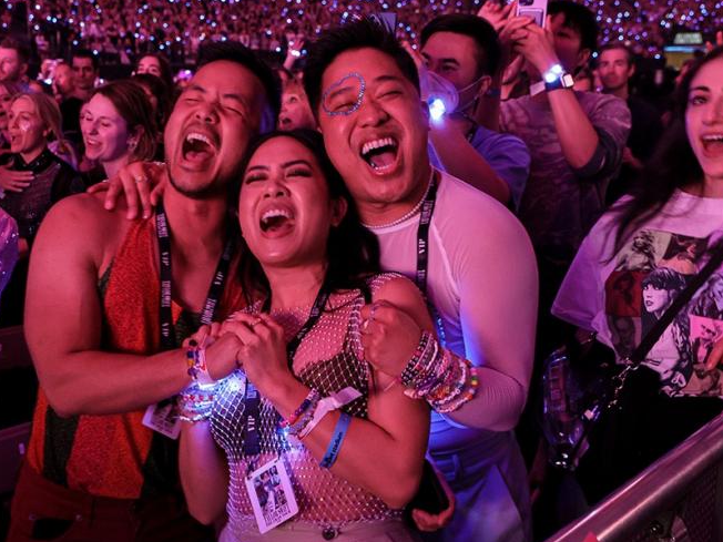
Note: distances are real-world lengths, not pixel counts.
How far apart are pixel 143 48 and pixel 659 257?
19.0m

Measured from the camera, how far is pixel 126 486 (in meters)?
1.93

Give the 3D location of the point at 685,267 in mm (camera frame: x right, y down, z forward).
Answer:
(759, -8, 2092)

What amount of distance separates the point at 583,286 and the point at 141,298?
1163 mm

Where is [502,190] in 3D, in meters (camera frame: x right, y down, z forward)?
(0.41, -0.24, 2.57)

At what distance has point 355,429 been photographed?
1507mm

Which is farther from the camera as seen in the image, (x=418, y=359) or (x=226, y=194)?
(x=226, y=194)

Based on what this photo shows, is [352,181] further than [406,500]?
Yes

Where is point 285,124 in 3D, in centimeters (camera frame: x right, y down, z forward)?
(-29, -56, 336)

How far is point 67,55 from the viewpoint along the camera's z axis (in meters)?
15.8

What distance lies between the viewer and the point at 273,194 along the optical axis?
5.57ft

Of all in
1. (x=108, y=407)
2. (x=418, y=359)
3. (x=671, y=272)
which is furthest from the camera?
(x=671, y=272)

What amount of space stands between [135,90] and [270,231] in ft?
8.48

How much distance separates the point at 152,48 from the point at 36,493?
724 inches

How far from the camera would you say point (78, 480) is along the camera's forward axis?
1932mm

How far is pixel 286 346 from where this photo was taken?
1635 mm

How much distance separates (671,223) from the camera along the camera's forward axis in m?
2.19

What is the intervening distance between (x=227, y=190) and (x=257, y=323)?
22.8 inches

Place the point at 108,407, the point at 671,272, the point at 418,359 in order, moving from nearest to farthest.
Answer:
the point at 418,359
the point at 108,407
the point at 671,272

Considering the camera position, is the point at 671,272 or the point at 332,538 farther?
the point at 671,272

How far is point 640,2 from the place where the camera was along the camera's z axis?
25.7 metres

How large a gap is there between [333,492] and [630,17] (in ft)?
87.0

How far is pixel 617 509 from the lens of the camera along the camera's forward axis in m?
1.30
